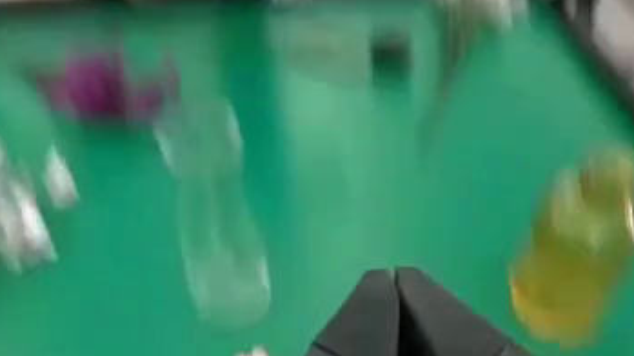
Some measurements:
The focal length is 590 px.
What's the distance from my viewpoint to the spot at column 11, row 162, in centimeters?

52.8

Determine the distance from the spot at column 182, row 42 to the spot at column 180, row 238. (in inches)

11.1

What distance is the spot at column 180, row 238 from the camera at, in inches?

18.2

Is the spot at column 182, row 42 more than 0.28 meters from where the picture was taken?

yes

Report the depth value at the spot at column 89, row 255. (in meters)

0.453

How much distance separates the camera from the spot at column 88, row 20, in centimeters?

69.6

